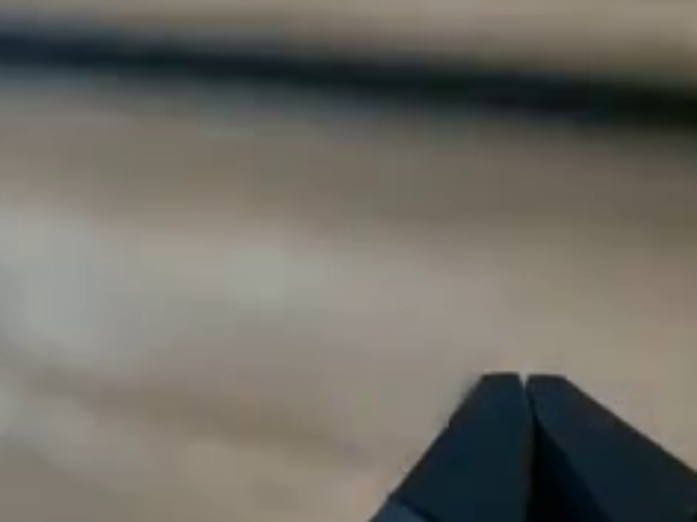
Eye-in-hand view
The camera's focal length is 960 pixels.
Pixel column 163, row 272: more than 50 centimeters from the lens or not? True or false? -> False
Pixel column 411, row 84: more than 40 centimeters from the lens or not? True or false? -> False
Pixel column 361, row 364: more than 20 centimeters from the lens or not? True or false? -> True
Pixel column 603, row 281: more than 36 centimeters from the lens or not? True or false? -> False
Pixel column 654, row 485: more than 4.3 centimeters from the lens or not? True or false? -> True
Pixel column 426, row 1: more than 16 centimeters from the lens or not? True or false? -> True
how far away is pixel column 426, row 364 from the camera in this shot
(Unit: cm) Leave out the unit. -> 24.9
